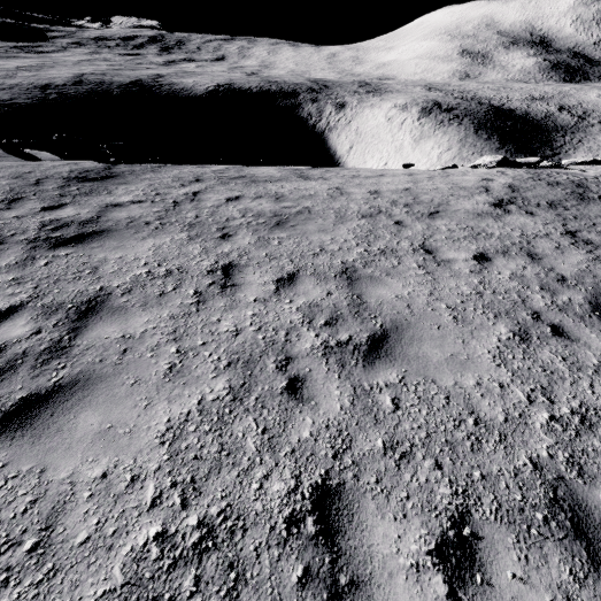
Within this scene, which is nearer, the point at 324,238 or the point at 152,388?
the point at 152,388

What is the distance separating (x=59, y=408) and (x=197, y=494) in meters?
1.76

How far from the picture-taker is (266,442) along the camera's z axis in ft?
11.9

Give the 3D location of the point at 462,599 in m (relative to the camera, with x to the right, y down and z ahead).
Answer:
(1.14, 2.11, 2.80)

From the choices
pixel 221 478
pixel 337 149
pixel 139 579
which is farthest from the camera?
pixel 337 149

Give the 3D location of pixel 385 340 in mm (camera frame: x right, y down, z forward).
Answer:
(1136, 530, 5094)

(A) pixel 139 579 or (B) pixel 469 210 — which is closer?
(A) pixel 139 579

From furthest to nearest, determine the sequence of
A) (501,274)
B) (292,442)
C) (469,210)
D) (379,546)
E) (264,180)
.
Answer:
(264,180), (469,210), (501,274), (292,442), (379,546)

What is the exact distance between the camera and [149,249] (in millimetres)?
6597

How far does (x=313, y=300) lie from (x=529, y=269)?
4479 millimetres

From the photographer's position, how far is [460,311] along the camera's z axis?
5.85 meters

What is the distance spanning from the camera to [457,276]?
6.82 m

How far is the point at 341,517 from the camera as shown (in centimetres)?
315

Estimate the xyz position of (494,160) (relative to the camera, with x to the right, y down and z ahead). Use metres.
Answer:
(8.91, -6.52, 17.31)

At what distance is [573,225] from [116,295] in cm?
1062

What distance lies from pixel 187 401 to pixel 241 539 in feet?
4.82

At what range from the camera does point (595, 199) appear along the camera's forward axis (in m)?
11.8

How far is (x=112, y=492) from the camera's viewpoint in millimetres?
3075

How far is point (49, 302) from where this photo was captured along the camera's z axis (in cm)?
505

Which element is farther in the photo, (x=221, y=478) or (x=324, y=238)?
(x=324, y=238)

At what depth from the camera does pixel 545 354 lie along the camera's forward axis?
519cm

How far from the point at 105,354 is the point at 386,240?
580cm

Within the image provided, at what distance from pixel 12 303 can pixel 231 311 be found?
3090 mm
